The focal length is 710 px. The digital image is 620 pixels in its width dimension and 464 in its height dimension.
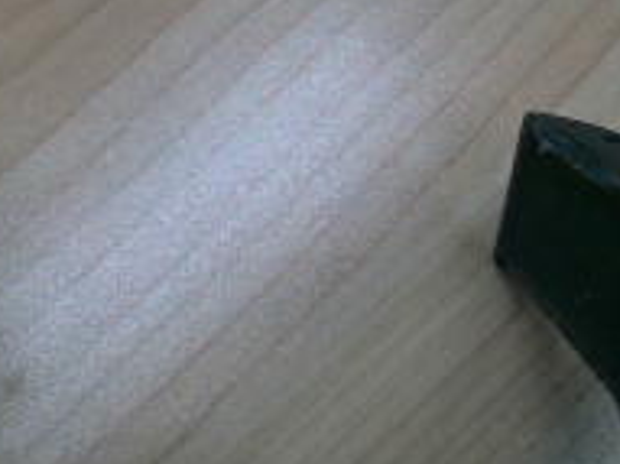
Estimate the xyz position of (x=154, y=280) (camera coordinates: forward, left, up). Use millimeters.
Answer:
(99, 22, -7)

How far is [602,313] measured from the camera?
0.086 meters

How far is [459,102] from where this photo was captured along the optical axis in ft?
0.389

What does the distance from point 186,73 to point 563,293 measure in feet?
0.202

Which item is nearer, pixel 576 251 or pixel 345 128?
pixel 576 251

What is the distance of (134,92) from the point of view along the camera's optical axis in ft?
0.353

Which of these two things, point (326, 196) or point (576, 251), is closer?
point (576, 251)

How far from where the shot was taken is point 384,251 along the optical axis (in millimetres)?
107

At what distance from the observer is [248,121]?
11.0 centimetres

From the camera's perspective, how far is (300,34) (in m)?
0.117

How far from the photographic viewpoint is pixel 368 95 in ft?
0.379

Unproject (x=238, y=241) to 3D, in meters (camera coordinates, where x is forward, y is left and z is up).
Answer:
(0.103, 0.011, -0.001)

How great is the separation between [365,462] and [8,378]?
48mm

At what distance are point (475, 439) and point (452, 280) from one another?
0.84 inches

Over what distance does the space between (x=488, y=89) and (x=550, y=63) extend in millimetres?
13

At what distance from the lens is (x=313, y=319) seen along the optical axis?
102 mm

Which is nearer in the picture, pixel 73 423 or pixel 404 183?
pixel 73 423

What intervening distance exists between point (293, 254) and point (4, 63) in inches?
2.16

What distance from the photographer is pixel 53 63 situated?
4.18 inches

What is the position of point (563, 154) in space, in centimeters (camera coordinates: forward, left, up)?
(8.8, -2.9, 0.9)
